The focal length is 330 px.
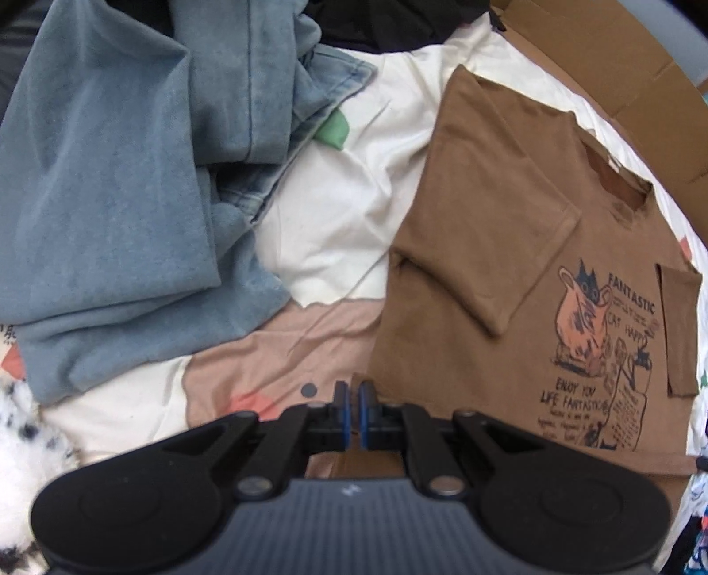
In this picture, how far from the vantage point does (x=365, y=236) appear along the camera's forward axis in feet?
0.737

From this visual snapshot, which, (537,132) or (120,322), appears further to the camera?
(537,132)

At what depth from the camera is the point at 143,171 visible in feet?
0.459

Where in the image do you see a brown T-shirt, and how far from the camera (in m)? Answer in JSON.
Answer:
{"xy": [464, 274], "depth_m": 0.226}

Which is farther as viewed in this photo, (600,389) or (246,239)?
(600,389)

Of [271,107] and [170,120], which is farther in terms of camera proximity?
[271,107]

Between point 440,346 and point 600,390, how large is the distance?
0.633 feet

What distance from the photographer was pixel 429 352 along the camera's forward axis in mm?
216

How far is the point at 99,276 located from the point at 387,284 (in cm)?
18.7

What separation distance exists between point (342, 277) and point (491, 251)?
11.9cm

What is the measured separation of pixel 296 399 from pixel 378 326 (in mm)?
73

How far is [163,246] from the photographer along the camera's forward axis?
0.152 metres

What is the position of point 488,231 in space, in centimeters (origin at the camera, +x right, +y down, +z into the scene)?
(11.2, -6.4, 24.2)

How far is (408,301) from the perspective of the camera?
224 mm

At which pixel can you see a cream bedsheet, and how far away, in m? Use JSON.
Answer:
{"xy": [336, 230], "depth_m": 0.221}

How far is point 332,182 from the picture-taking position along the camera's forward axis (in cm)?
22.4

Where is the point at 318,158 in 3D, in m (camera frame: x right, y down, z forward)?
(-0.023, -0.113, 0.224)

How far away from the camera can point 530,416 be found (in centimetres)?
22.3

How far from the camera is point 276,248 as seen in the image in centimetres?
21.8
